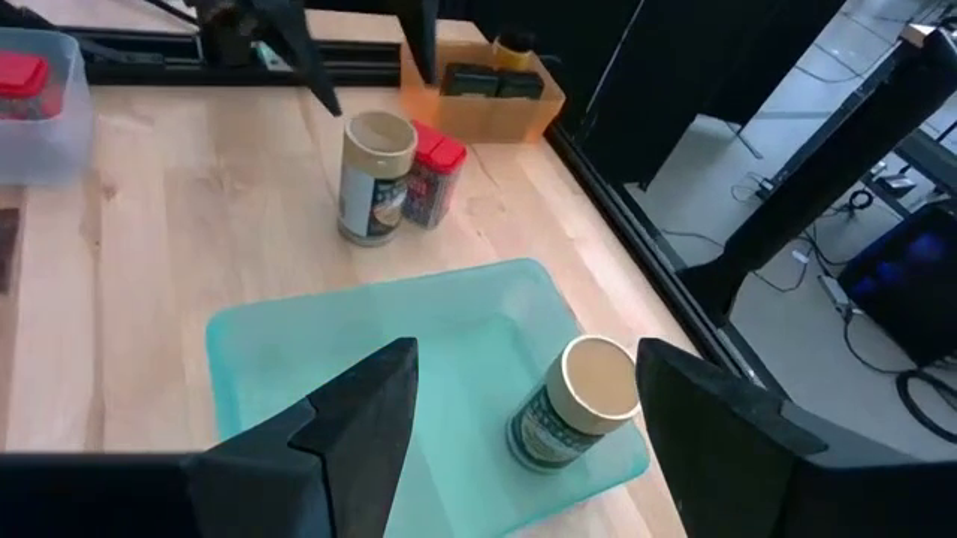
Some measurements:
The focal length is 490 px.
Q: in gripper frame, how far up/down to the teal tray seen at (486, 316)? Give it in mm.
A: 135 mm down.
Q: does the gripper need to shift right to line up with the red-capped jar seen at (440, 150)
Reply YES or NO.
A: NO
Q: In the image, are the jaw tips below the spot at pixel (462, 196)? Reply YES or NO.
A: YES.
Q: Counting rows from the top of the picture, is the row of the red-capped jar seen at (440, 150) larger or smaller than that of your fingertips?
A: Smaller.
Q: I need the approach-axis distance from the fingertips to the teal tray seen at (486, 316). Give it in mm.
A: 298 mm forward.
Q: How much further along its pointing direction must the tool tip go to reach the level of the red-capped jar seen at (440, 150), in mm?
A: Approximately 354 mm.
